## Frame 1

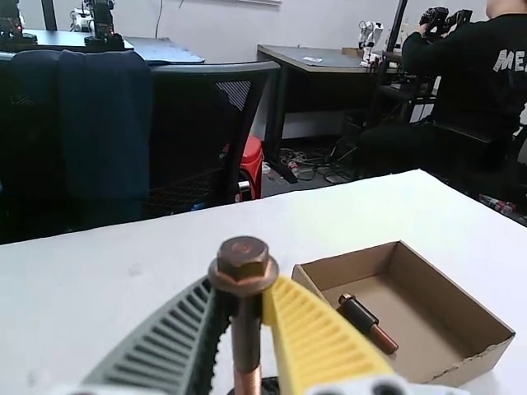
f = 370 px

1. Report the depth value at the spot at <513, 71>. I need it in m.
1.394
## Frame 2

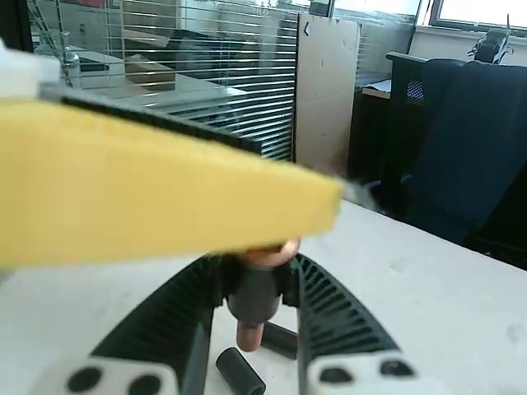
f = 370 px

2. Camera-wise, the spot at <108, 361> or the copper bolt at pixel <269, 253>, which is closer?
spot at <108, 361>
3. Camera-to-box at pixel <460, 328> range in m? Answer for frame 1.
0.451
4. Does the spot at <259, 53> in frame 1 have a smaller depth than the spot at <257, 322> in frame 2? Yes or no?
no
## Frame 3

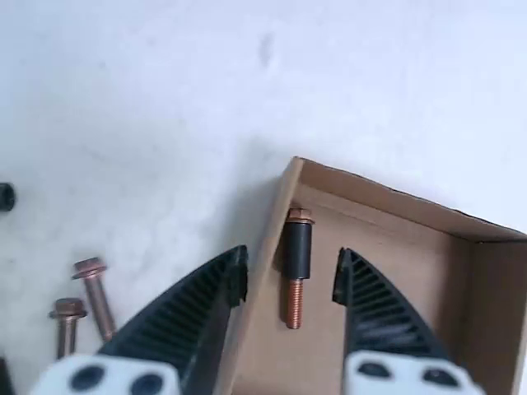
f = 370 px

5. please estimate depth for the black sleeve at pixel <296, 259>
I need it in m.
0.228
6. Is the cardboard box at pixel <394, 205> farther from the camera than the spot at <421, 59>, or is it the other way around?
spot at <421, 59>
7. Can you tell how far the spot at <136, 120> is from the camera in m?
0.238
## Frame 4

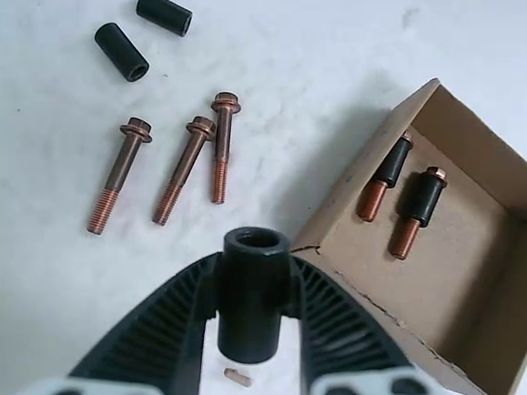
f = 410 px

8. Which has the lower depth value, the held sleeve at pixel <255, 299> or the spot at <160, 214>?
held sleeve at pixel <255, 299>
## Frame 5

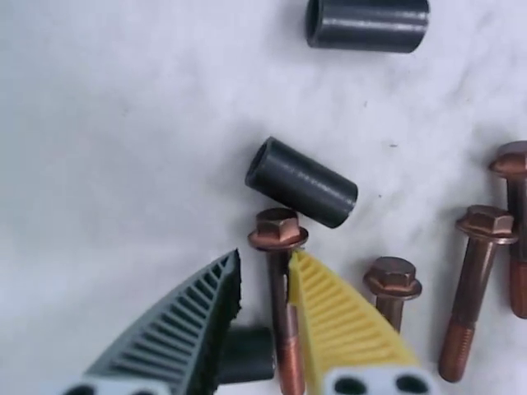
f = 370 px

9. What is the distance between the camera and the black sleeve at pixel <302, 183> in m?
0.130
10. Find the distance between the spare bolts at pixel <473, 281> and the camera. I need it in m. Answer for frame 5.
0.150
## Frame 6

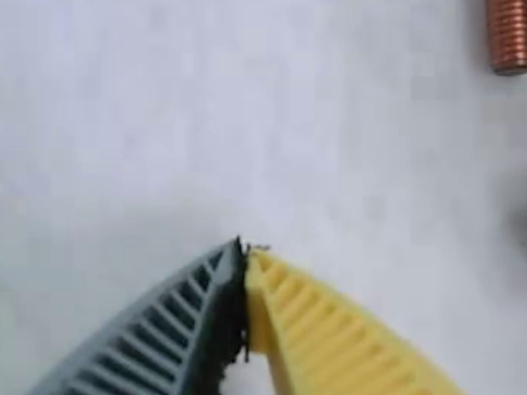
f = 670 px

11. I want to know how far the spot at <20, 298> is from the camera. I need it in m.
0.149
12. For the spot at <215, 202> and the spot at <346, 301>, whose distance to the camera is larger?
spot at <215, 202>
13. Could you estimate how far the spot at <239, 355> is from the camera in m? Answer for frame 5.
0.144
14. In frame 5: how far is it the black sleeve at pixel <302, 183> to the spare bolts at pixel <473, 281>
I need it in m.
0.083
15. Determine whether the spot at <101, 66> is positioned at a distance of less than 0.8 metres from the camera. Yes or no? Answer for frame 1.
yes
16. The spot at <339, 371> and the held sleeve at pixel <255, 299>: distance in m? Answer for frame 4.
0.040
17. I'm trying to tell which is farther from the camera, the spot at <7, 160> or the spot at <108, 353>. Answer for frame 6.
spot at <7, 160>
